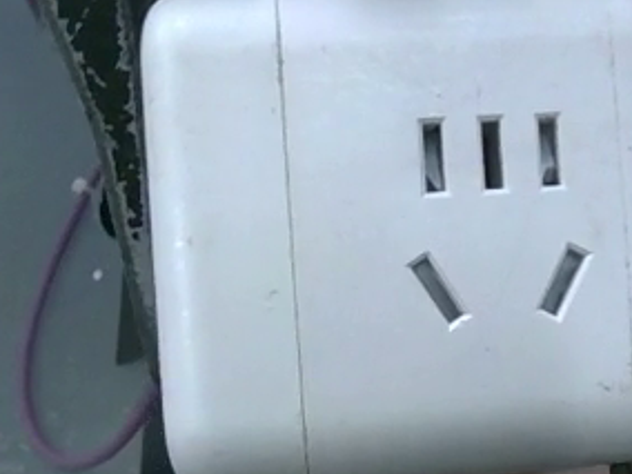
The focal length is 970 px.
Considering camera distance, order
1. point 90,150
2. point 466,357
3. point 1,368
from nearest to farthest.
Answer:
point 466,357
point 1,368
point 90,150

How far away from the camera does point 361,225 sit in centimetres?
10.3

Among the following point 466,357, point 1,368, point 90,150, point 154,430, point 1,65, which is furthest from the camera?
point 1,65

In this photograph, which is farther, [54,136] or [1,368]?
[54,136]

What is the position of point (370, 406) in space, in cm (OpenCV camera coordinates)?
(0.6, 1.8, 10.2)

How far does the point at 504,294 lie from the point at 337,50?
3.1cm

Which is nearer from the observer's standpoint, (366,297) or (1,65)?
(366,297)

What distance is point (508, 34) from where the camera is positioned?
0.342 ft

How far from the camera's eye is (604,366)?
10.1cm

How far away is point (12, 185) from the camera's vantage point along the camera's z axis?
1.990 feet

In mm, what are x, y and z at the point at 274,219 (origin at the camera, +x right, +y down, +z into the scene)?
(-4, -2, 103)

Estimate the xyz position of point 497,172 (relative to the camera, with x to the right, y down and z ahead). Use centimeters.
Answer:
(2.0, -0.7, 10.4)

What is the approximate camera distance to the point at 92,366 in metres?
0.493

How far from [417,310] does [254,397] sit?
1.9 centimetres

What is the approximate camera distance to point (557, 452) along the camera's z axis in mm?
103

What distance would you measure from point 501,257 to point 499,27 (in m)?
0.025

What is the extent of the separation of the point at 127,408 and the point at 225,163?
0.380 m

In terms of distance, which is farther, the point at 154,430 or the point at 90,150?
the point at 90,150

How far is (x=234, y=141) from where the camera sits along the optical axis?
10.4 cm

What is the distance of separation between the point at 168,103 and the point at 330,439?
39 millimetres

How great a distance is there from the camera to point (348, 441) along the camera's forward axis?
10.2 centimetres

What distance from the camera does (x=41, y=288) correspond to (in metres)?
0.539

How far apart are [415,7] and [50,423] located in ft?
1.366
